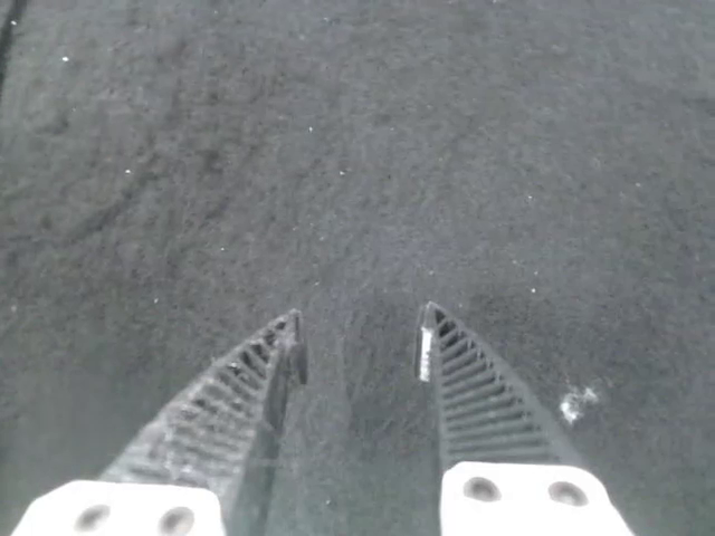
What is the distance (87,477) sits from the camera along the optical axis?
146mm

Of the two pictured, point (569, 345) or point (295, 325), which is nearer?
point (295, 325)

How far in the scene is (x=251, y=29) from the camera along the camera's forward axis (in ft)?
0.559

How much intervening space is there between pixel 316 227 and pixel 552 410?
0.289ft

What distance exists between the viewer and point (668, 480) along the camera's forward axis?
14.3 cm

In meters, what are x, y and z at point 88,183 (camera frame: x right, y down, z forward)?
(-0.083, -0.024, 0.161)

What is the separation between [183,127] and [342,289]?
7.4 centimetres

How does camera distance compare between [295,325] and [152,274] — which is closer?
[295,325]

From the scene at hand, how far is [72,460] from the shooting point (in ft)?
0.481

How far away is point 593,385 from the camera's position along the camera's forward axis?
5.83 inches

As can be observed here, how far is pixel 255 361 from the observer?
0.109m

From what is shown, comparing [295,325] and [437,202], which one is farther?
[437,202]

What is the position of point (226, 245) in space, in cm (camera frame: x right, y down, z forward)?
(-3.9, -0.5, 15.7)

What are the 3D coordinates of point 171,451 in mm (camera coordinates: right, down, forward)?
(-30, 32, 85)

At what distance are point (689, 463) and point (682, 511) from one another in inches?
0.53

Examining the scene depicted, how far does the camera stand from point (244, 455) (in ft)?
0.281

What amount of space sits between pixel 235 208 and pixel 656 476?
0.146 meters

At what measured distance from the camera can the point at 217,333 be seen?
0.152m

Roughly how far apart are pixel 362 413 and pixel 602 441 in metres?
0.069

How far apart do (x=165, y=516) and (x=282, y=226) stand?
98mm

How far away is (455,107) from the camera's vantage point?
165 mm
